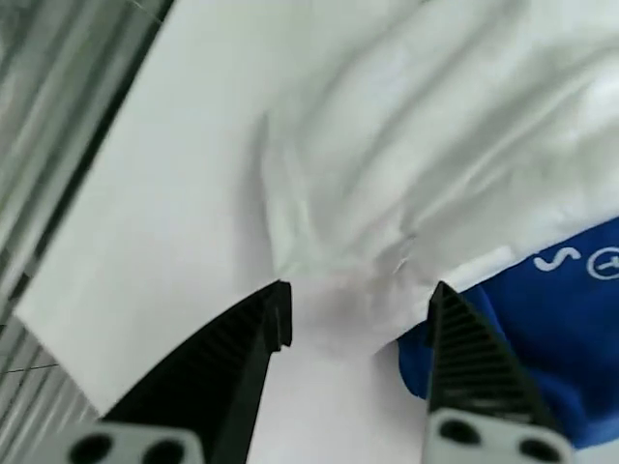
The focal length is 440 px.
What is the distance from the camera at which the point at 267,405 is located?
0.757 feet

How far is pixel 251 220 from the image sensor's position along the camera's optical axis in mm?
254

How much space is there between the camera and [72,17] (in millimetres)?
357

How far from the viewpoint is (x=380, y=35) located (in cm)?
23.2

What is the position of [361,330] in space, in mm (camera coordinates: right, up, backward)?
(25, -48, -215)

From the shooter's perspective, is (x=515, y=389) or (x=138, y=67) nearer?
(x=515, y=389)

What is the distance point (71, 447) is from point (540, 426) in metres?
0.08

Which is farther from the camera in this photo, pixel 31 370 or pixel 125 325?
pixel 31 370

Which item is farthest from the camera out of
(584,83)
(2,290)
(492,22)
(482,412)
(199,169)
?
(2,290)

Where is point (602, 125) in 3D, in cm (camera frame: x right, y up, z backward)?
(9.6, 3.5, -14.5)

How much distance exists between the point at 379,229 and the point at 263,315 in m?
0.10

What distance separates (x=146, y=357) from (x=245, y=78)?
18.3cm

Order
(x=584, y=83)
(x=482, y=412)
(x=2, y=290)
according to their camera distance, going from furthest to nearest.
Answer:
1. (x=2, y=290)
2. (x=584, y=83)
3. (x=482, y=412)

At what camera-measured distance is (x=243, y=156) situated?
263mm

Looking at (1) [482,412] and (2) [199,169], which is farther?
(2) [199,169]

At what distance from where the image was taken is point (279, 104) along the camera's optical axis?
0.844ft

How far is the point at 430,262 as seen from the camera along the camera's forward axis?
0.16 m

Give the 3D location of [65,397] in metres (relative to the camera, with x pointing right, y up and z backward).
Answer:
(-0.203, -0.138, -0.363)

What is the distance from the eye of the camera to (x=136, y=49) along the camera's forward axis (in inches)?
12.52

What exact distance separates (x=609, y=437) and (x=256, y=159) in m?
0.21

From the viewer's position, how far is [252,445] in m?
0.23

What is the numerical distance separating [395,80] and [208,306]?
16.2cm

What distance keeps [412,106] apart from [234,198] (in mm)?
116
